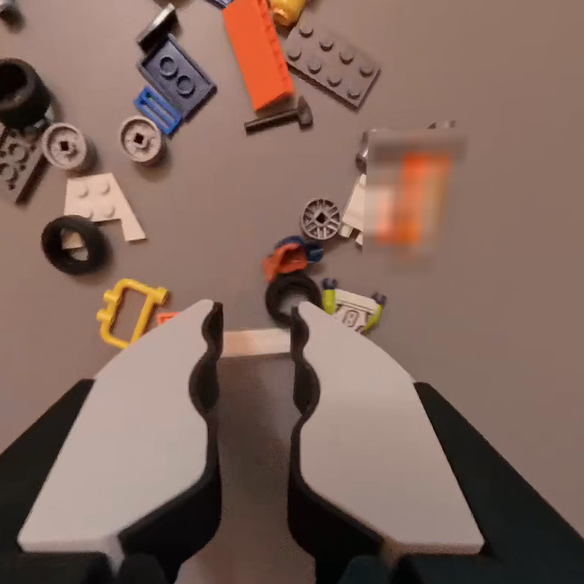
Question: If I'm looking through this camera, how far away is point 393,376 (centimetres)? Format: JSON
Answer: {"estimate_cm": 9.7}

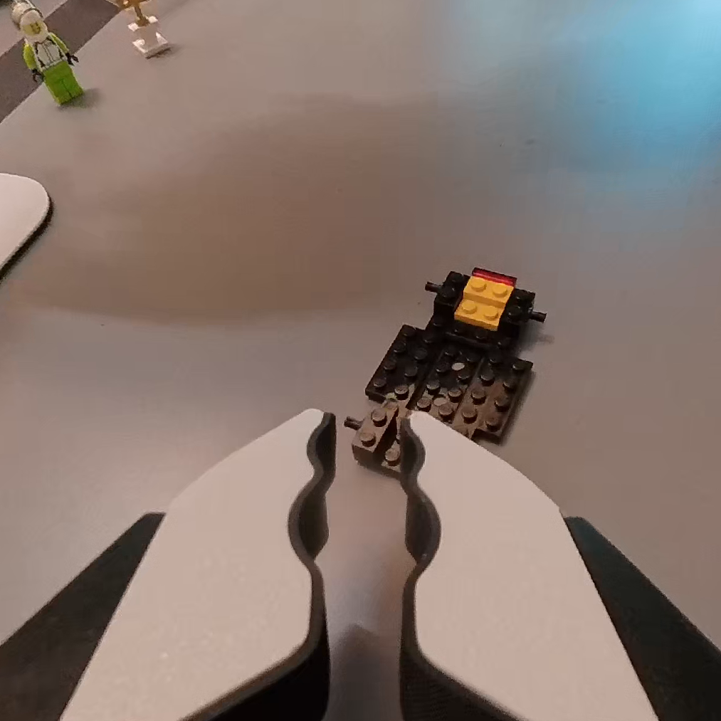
Question: If I'm looking through this camera, how far away is point 396,262 (centimetres)? Format: JSON
Answer: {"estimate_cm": 23.9}

